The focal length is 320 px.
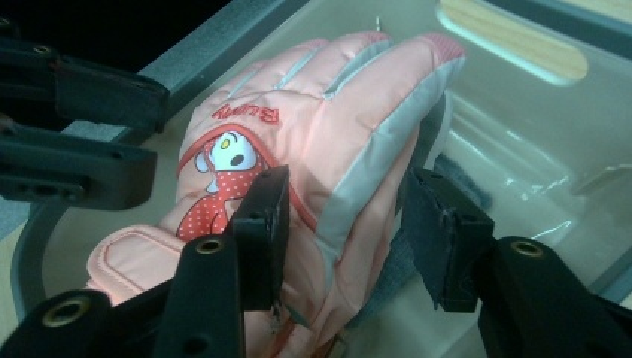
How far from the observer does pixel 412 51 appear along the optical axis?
0.11 m

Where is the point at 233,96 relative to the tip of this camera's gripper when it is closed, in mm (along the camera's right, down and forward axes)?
(-40, -40, 9)

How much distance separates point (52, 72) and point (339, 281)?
135 millimetres

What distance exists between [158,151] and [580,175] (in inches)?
9.30

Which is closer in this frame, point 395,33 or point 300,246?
point 300,246

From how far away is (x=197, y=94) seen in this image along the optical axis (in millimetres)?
181

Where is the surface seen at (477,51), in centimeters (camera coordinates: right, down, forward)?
(9.1, -7.2, 18.0)

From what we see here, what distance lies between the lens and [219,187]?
0.310 ft

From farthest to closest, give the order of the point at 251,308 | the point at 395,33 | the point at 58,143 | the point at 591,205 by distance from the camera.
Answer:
1. the point at 395,33
2. the point at 591,205
3. the point at 58,143
4. the point at 251,308

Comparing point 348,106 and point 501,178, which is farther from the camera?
point 501,178

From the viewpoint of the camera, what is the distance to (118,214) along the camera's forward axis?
197 mm

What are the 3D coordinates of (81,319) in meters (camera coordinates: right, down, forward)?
(-0.037, 0.022, 0.051)

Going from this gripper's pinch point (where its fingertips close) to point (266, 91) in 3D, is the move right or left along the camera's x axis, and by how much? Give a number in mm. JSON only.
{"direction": "left", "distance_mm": 25}

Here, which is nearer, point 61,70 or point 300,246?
point 300,246

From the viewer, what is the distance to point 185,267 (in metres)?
0.06

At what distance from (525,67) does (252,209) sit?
0.537 feet

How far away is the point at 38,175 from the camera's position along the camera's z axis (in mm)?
93

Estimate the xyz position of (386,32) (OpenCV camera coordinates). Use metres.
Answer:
(0.050, -0.102, 0.222)

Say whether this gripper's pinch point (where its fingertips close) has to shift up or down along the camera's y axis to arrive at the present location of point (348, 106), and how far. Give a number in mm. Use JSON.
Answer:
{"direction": "up", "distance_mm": 30}

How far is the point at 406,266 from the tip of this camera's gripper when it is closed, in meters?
0.08

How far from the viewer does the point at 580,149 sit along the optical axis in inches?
6.56

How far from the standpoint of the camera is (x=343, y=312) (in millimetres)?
94

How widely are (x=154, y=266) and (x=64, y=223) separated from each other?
134mm

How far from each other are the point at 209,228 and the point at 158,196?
0.439 feet

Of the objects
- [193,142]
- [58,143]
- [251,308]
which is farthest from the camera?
[193,142]

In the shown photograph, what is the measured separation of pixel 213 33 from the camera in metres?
1.08
